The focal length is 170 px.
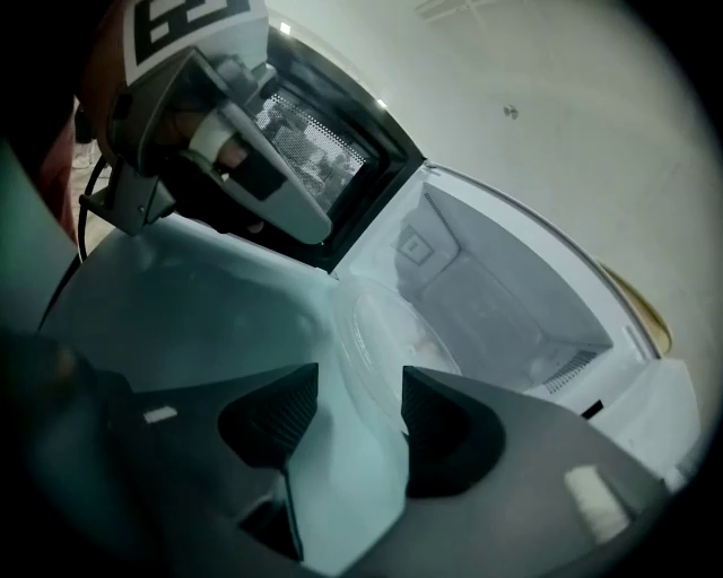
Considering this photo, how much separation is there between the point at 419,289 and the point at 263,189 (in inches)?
16.80

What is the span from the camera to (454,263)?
0.41 metres

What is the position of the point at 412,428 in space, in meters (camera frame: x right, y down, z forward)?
(0.028, 0.077, 0.072)

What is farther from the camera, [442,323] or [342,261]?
[442,323]

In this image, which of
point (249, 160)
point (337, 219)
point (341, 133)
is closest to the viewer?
point (249, 160)

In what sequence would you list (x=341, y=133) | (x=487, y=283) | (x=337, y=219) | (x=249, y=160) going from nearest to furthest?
(x=249, y=160) < (x=341, y=133) < (x=337, y=219) < (x=487, y=283)

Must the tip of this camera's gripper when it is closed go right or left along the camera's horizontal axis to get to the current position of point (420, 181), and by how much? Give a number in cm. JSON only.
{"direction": "right", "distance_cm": 9.7}

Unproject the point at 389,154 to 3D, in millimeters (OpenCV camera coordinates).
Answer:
(40, -174, 197)

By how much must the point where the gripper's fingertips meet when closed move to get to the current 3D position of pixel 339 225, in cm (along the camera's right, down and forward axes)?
(-2.4, -14.2, 14.8)

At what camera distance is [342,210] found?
0.24 m

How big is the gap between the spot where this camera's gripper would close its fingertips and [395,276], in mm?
292

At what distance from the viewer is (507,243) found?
158 millimetres

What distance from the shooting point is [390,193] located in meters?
0.23

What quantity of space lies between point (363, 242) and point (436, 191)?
0.13 metres

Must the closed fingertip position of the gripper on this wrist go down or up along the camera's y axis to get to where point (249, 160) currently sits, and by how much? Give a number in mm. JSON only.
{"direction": "up", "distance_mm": 113}

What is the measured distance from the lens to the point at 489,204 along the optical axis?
6.03 inches

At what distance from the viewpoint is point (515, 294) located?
276mm

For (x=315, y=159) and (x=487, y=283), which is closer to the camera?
(x=315, y=159)

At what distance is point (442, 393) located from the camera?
0.173 ft

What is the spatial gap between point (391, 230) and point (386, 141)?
0.14 meters

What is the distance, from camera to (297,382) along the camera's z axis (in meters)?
0.07

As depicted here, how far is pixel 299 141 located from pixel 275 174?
147 millimetres

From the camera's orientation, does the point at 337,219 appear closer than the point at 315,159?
No

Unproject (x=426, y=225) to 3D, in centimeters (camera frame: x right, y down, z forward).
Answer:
(12.7, -11.0, 30.3)

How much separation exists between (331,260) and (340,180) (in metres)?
0.12

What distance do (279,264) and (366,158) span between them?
18.9cm

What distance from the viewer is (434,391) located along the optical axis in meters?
0.06
